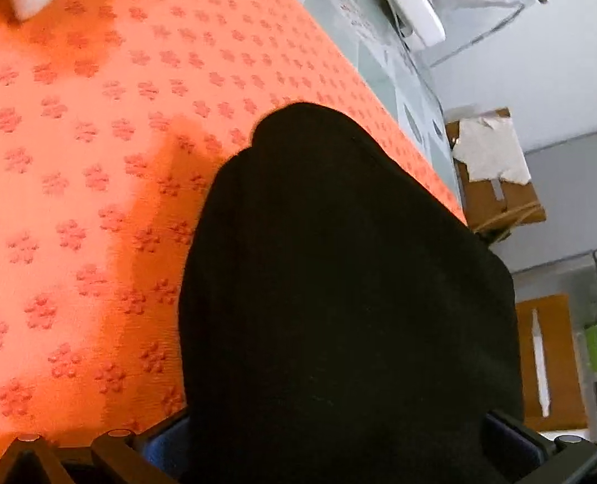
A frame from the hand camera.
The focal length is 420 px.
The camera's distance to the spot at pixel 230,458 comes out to 4.4 inches.
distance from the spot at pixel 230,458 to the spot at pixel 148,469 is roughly 1.7 inches
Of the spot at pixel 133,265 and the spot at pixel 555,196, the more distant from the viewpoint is the spot at pixel 555,196.
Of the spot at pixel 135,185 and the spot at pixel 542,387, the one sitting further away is the spot at pixel 542,387.
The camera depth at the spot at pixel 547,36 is 39.2 inches.
